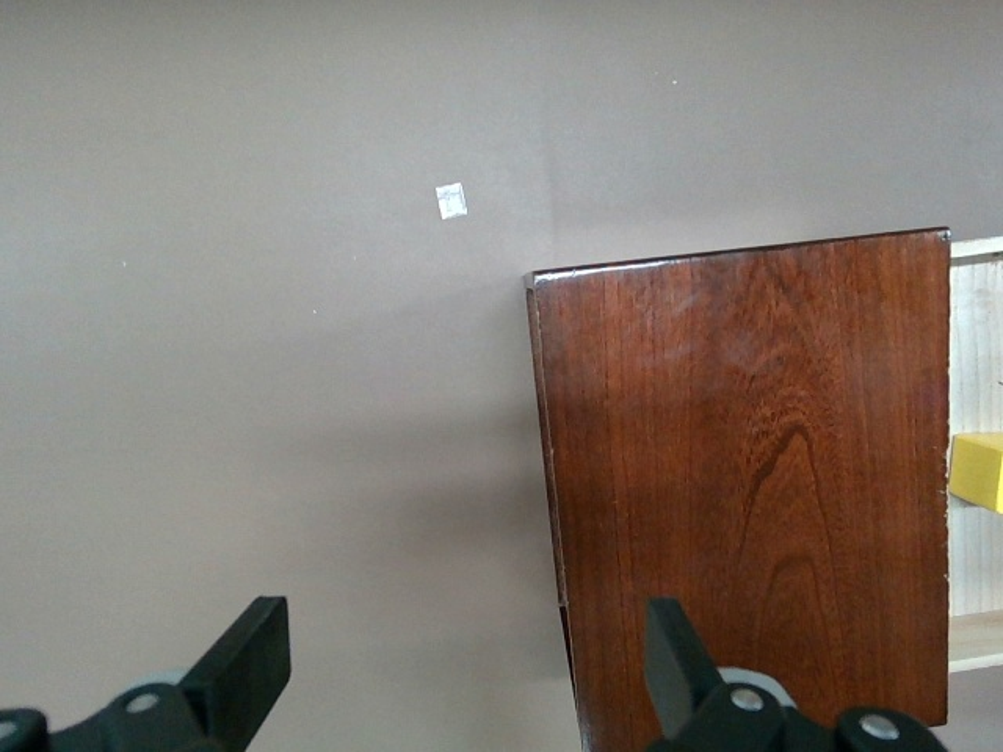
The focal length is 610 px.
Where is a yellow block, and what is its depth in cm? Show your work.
Position in the image: (977, 455)
Edge pixels: (975, 434), (975, 503)
Apparent span = 503 − 434 = 69 px
Real span ≈ 5.3 cm
Distance = focal length × real span / apparent span = 610 × 5.3 / 69 = 46.9 cm
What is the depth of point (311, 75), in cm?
54.2
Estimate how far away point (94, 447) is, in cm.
59.7
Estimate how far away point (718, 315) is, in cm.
37.2
